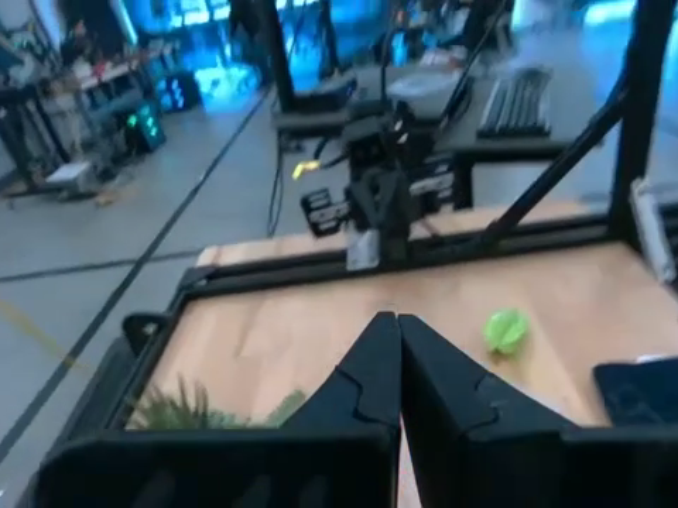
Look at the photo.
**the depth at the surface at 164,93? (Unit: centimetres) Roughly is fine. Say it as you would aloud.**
five hundred twenty-two centimetres

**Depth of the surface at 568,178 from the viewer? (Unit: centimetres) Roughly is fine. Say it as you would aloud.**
ninety-one centimetres

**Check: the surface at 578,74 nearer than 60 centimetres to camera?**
no

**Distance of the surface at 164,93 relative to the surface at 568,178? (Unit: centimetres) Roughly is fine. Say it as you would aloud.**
five hundred twenty-one centimetres

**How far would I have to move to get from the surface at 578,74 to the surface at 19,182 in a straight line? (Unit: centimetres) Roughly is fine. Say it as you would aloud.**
five hundred fifteen centimetres

